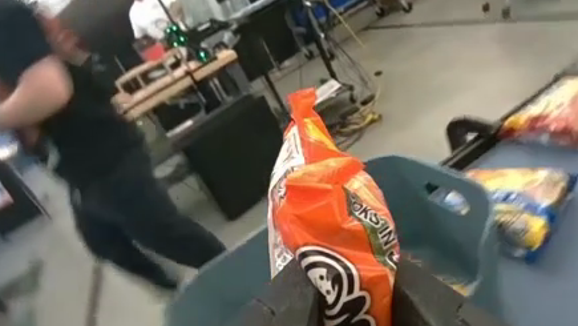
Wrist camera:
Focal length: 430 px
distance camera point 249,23 About 10.8 feet
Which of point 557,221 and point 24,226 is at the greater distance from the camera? Point 24,226
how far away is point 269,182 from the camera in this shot About 9.2 feet
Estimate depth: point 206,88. About 9.8 feet
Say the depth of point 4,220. About 15.9 feet
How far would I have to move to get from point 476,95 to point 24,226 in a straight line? About 16.3 feet
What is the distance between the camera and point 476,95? About 8.5 feet
